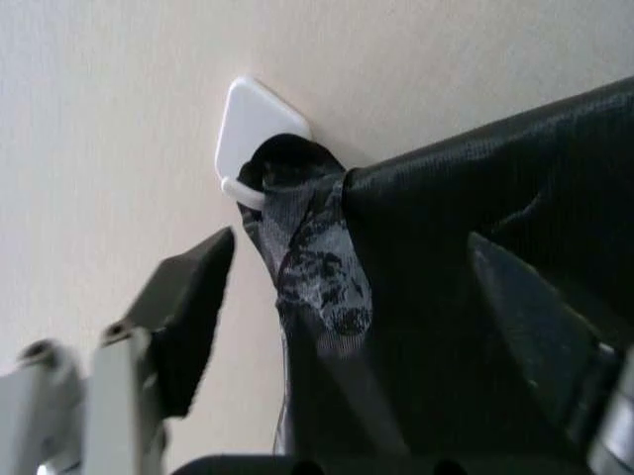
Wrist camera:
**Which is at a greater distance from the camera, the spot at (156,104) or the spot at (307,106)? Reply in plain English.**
That's the spot at (156,104).

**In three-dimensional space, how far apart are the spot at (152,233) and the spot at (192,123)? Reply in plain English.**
Estimated: 3.2 inches.

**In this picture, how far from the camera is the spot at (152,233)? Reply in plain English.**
Close to 9.3 inches.

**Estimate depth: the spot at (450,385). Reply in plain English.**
I'd estimate 5.6 inches.

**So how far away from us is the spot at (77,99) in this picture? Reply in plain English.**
It's about 8.6 inches away.

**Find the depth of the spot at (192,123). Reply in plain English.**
The spot at (192,123) sits about 7.6 inches away.

